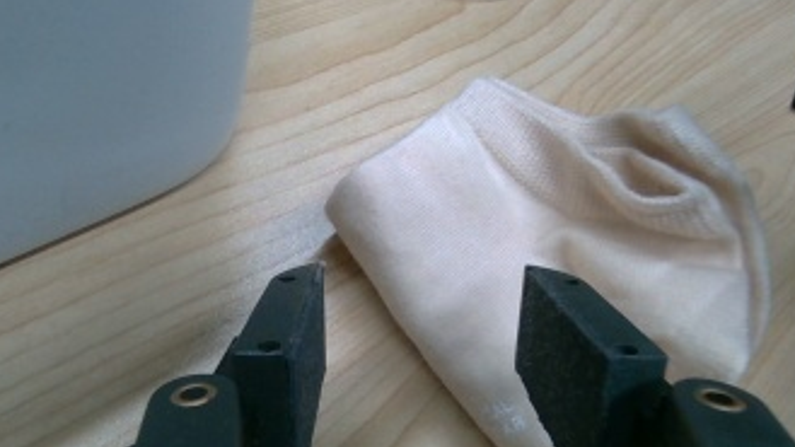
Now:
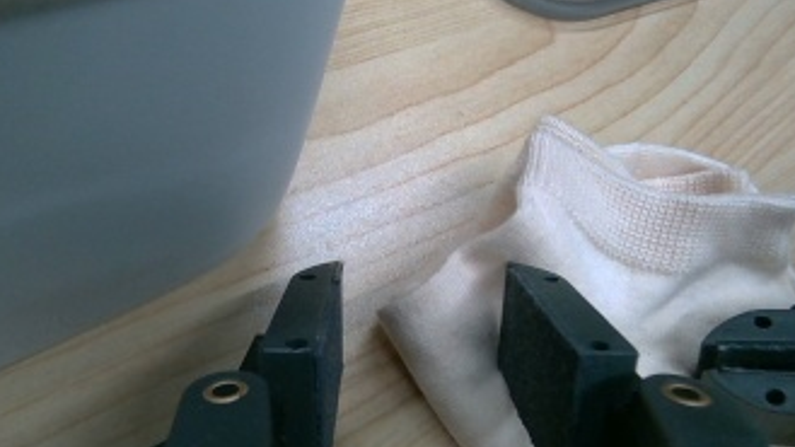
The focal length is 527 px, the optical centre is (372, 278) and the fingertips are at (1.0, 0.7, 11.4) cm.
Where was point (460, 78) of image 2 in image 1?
[382, 41]
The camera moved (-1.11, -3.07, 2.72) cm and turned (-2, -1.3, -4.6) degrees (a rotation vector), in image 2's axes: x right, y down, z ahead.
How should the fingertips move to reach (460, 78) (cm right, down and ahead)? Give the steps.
Match in image 1: (382, 41)
Lens distortion: small
With the camera's turn undone = (382, 41) rotated by (2, 1.3, 4.6) degrees = (414, 20)
Parallax in y = 20 - 78 = -58 px
Pixels from centre = 20 - 278 = -258 px
Depth = (focal length × move down - pixels from centre × move ahead) / parallax = (527 × (-3.07) - (-258) × 2.72) / (-58) = (-1617.89 - (-701.76)) / (-58) = -916.13 / (-58) = 15.8 cm
Right of the camera = (x - centre x) × depth / focal length = (460 - 372) × 15.8 / 527 = 2.6 cm
Down from the camera = (y - centre y) × depth / focal length = (78 - 278) × 15.8 / 527 = -6.0 cm
Offset = (right, down, depth) - fingertips = (2.6, -6.0, 15.8) - (1.0, 0.7, 11.4) = (1.6, -6.7, 4.4) cm
If I closed now, would that point be between the fingertips? no
